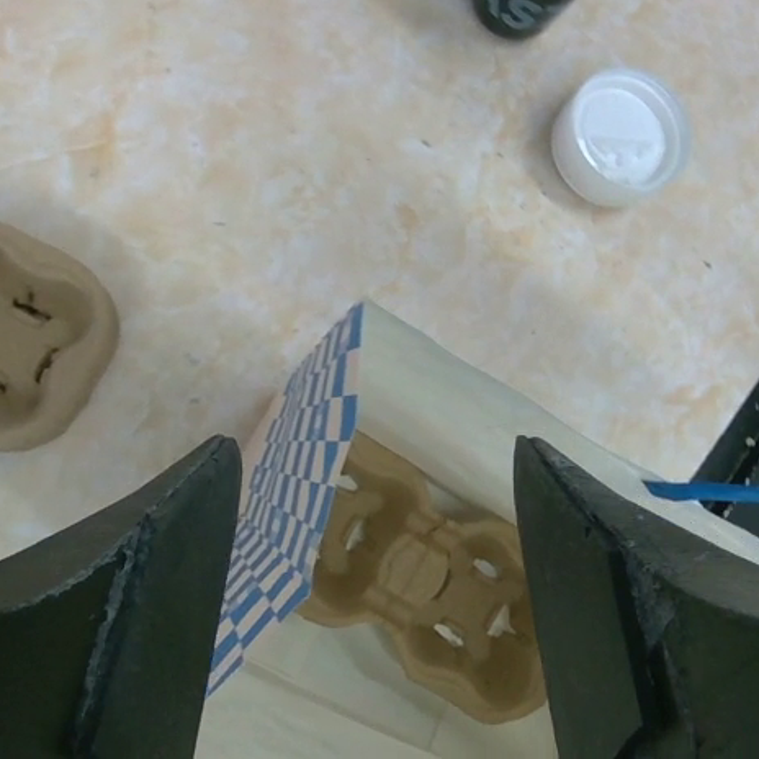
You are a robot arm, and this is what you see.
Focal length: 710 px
Prompt: how far is the white sip lid off the gripper centerline, left or right, in centimetres? Positive means right.
Response: 17.4

Prompt: how far is the brown pulp cup carrier near (417, 571) off the gripper centerline, left or right, in centimetres? Count right as positive.
Response: 2.4

Prompt: what depth is the brown pulp cup carrier near (417, 571) at
Use centimetres.
Response: 40.1

